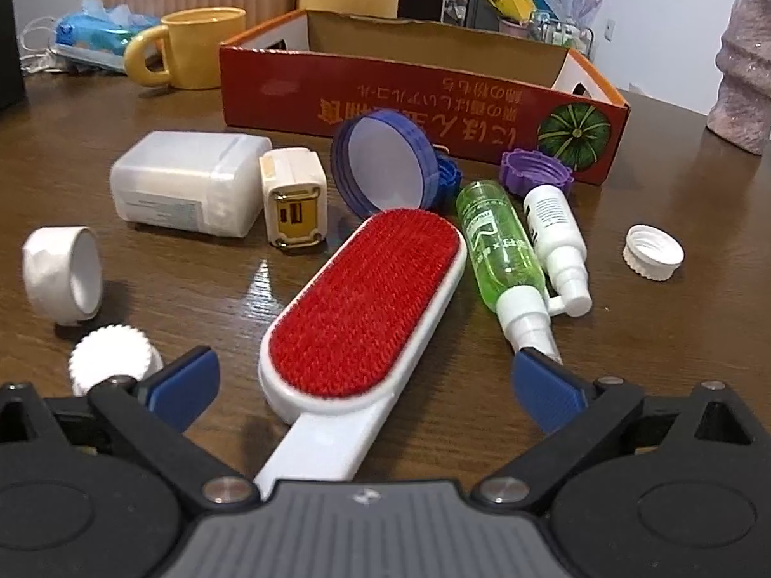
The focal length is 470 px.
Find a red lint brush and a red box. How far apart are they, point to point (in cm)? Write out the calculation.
Red lint brush: at (340, 353), depth: about 16.4 cm
Red box: at (481, 92), depth: about 32.6 cm
Offset in the image plane: about 17.4 cm
Depth offset = 32.6 - 16.4 = 16.2 cm
Straight-line distance = sqrt(offset in the image plane^2 + depth offset^2) = sqrt(17.4^2 + 16.2^2) = 23.8 cm
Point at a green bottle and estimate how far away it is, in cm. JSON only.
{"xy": [509, 276], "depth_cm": 21.0}
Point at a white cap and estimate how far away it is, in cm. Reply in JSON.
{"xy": [523, 316], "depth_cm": 19.3}
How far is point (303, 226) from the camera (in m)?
0.25
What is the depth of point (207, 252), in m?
0.25
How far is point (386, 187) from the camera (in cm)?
26.5
